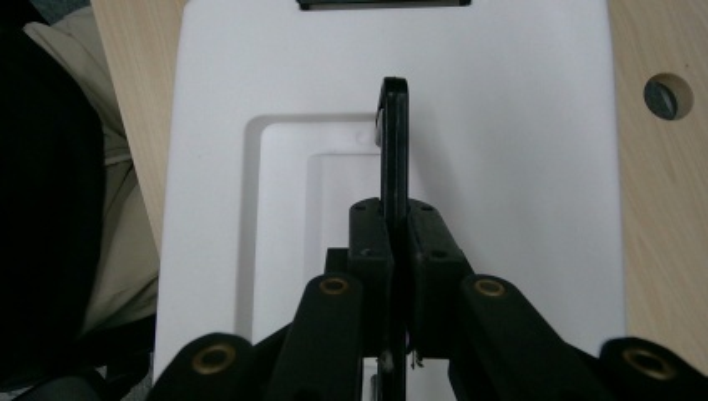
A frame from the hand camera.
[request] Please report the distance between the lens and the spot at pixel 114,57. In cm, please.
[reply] 35.3
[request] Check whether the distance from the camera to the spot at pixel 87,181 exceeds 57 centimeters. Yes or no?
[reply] no
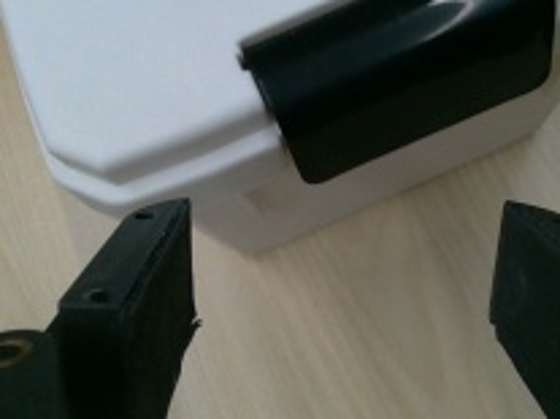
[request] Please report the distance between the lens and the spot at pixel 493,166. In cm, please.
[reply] 26.2
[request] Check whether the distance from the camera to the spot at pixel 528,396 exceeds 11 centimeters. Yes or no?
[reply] yes
